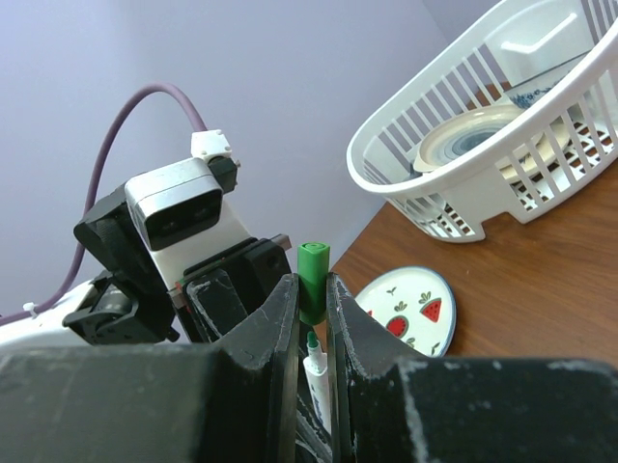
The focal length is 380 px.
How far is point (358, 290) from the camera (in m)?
0.676
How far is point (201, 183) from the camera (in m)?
0.188
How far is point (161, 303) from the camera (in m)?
0.312
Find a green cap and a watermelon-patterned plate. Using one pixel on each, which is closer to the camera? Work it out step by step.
Green cap: at (314, 255), depth: about 13.7 cm
Watermelon-patterned plate: at (410, 301), depth: about 55.7 cm
Depths: 13.7 < 55.7
Closer: green cap
